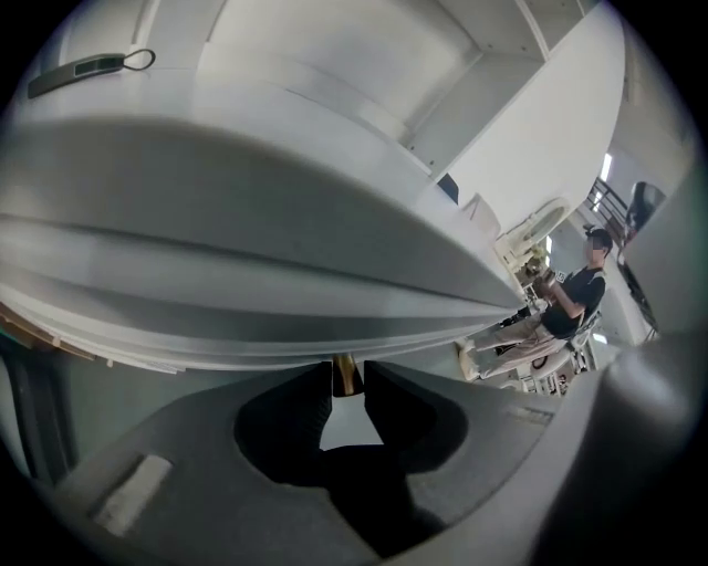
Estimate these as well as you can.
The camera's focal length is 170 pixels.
From the camera, how far is point (461, 188)? Roughly is fine.
around 667 millimeters
Is point (426, 137) nearer the camera than point (451, 364), or is it the reverse?
point (426, 137)
Let me know the depth of point (483, 156). Roughly is fine.
around 518 millimeters
Of point (416, 132) and point (461, 370), is the latter farther from the camera? (yes/no)
yes
Estimate depth: point (447, 368). Roughly is fine.
around 1152 millimeters
How much is the distance from point (451, 364) to point (447, 368)? Roughly is fine.
around 108 millimeters
